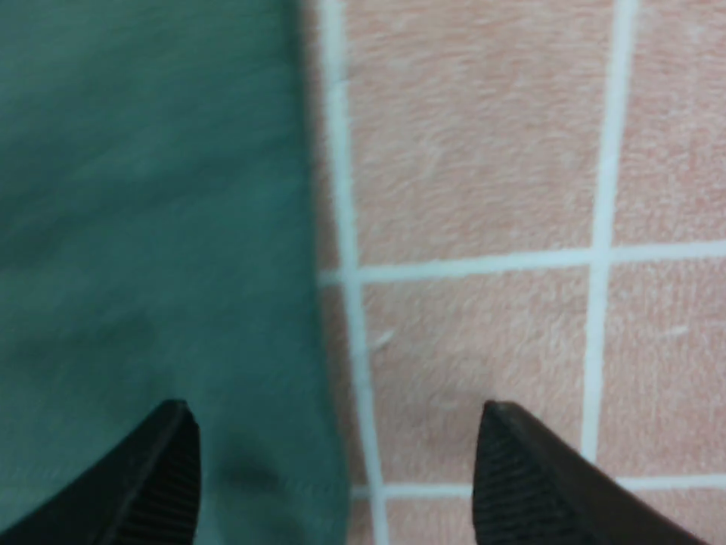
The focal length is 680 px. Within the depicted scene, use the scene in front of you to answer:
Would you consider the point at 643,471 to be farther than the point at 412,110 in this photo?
Yes

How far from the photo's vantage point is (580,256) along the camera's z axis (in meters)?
0.114

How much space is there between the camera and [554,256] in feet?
0.374

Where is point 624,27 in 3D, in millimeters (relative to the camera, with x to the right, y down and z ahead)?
(36, -34, 98)

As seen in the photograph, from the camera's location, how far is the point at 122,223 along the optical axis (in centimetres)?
11.2

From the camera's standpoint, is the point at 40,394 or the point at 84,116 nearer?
the point at 84,116

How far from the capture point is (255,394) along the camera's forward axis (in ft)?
0.414

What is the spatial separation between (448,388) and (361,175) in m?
0.044

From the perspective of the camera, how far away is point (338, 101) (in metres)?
0.104

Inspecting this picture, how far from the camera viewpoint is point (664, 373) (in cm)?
12.3

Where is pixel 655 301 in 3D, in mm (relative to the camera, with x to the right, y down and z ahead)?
(48, 5, 117)

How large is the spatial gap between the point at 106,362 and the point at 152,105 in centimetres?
5.0

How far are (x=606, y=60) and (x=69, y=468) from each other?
122 mm

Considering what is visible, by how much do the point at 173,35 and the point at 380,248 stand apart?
4.6 centimetres

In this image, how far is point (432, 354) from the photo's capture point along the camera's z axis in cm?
12.3

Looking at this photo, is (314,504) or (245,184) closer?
(245,184)

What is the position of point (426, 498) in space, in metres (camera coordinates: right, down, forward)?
(0.013, 0.045, 0.138)

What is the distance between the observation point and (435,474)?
135 mm

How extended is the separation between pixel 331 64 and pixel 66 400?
8.0 centimetres

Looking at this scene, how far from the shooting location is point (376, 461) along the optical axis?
134 millimetres

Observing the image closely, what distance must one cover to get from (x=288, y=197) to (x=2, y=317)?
2.27 inches
